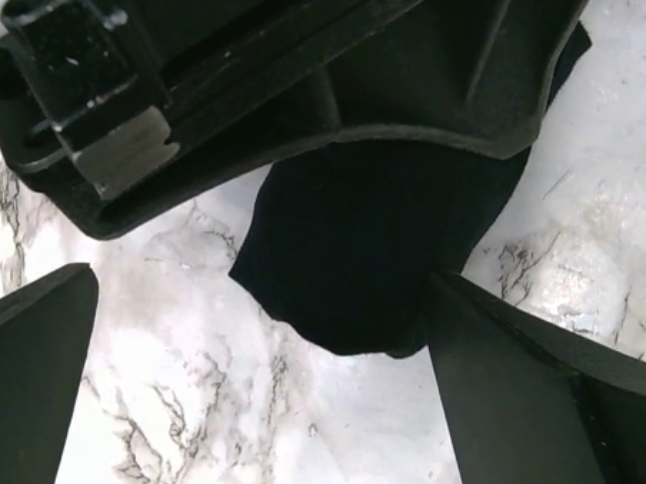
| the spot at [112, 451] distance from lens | 25.5 centimetres |
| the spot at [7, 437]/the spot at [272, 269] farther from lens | the spot at [272, 269] |
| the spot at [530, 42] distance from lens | 11.8 centimetres |
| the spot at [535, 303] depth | 18.6 centimetres |
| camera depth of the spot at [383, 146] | 13.6 centimetres |
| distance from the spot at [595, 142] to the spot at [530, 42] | 6.2 centimetres |
